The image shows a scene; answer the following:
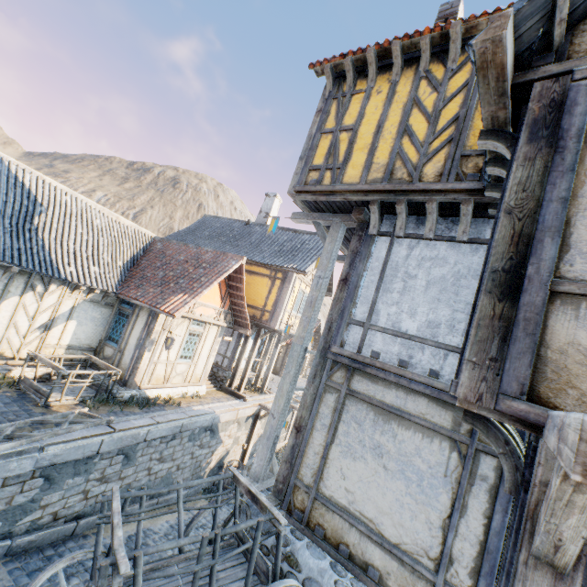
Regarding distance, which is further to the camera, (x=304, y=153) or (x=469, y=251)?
(x=304, y=153)

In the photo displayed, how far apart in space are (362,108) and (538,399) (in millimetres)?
6020

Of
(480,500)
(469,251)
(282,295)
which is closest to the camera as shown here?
(480,500)

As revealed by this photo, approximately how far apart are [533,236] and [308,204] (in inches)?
192

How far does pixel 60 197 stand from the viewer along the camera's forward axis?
34.7 feet

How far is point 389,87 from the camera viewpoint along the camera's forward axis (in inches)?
231

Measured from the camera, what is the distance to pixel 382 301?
5324 mm

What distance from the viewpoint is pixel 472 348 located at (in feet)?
7.95

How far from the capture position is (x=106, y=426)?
786cm

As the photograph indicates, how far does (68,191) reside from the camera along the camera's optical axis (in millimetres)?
10945

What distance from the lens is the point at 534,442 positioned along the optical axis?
2.15 m

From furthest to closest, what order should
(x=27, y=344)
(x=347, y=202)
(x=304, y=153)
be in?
1. (x=27, y=344)
2. (x=304, y=153)
3. (x=347, y=202)

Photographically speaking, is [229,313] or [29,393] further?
[229,313]

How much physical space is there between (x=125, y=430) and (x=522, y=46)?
10520 millimetres

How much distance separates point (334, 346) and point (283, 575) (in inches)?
146

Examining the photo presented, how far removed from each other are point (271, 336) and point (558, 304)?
16.7 meters

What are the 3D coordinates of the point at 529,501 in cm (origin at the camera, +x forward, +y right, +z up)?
(173, 139, -123)

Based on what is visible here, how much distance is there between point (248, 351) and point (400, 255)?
43.2 feet

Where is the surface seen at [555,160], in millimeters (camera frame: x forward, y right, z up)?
(2441, 2178, 1110)

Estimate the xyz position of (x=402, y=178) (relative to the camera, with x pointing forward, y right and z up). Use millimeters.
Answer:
(5148, 1907, 2019)

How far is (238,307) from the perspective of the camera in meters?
13.6

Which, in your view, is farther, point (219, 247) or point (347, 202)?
point (219, 247)

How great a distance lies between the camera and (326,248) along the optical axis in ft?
21.3
